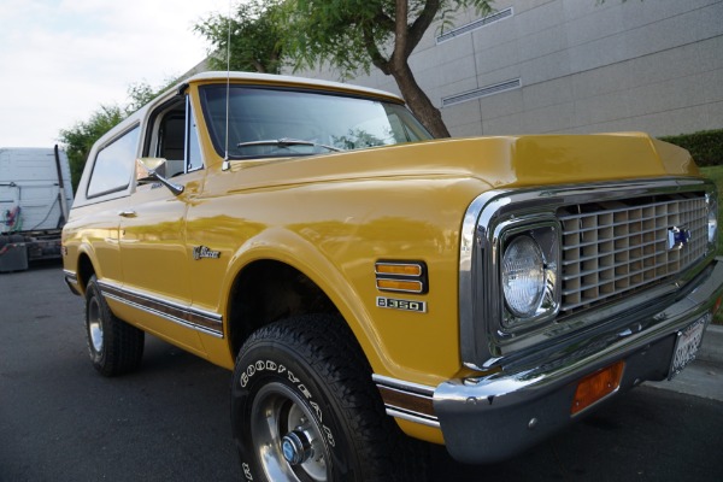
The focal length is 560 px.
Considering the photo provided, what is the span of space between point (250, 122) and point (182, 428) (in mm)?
1876

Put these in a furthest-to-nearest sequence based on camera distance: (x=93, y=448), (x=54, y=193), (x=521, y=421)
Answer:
(x=54, y=193) → (x=93, y=448) → (x=521, y=421)

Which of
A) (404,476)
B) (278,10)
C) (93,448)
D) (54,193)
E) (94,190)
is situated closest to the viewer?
(404,476)

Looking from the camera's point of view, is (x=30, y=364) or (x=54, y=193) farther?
(x=54, y=193)

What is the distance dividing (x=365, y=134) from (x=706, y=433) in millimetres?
2373

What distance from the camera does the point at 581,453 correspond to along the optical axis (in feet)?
8.84

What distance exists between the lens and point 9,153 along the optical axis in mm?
14305

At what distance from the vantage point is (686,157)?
8.16 feet

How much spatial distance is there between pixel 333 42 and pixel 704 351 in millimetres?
7742

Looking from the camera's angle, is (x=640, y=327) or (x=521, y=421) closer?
(x=521, y=421)

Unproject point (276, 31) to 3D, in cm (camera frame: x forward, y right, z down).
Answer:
(1174, -178, -438)

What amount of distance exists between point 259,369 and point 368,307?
0.63 metres

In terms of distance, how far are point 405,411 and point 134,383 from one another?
3.27 m

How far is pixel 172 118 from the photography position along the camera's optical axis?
369 centimetres

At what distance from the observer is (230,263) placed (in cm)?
238

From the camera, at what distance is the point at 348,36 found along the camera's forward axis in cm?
985

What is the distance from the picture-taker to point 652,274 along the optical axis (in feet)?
7.02

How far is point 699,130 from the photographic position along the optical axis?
11.3 metres

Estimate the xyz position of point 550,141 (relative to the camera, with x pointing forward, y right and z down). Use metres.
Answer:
(1.80, 0.60, -0.32)

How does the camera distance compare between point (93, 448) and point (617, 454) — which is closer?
point (617, 454)

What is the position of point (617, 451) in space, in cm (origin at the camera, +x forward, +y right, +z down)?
(270, 123, 101)

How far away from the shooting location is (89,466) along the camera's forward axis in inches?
116

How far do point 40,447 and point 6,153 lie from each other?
13.6 metres
